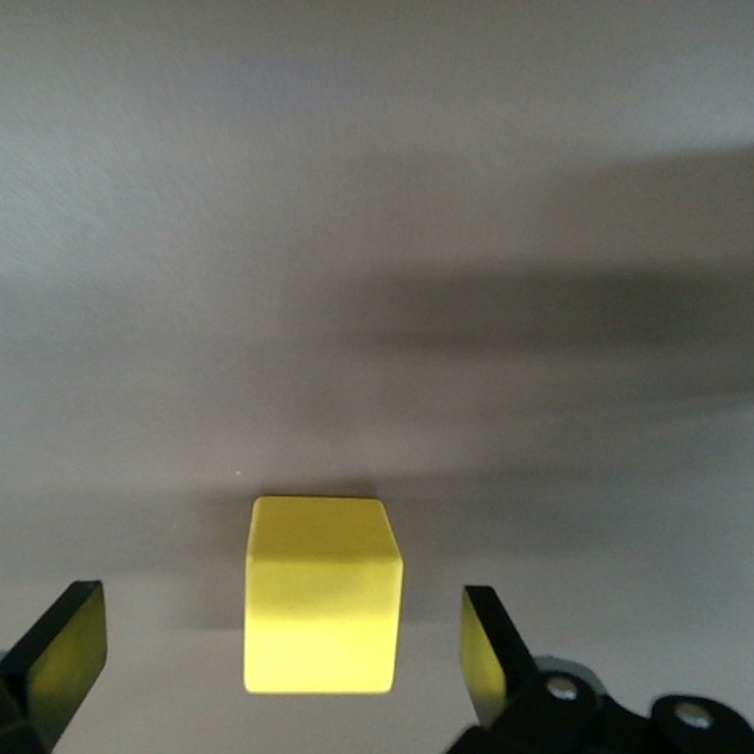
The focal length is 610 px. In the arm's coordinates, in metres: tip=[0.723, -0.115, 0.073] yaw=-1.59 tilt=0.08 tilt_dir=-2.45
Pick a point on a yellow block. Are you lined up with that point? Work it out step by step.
Yellow block: pixel (322, 572)
Going straight down, the gripper lands at: (289, 545)
Error right in the picture ≈ 0.010 m
Error up in the picture ≈ -0.007 m
Picture right, in the arm's axes = (cos(yaw), sin(yaw)) = (cos(-1.59), sin(-1.59)) = (-0.019, -1.000)
Picture up, in the arm's axes = (-sin(yaw), cos(yaw)) = (1.000, -0.019)
Move = error right × picture right + error up × picture up = 0.010 × (-0.019, -1.000) + (-0.007) × (1.000, -0.019) = (-0.007, -0.010) m
New position = tip + move = (0.723, -0.115) + (-0.007, -0.010) = (0.716, -0.125) m
Length of the move = √((-0.007)² + (-0.010)²) = 0.012 m
Lined up (within 0.02 m)? 0.012 < 0.02, so yes
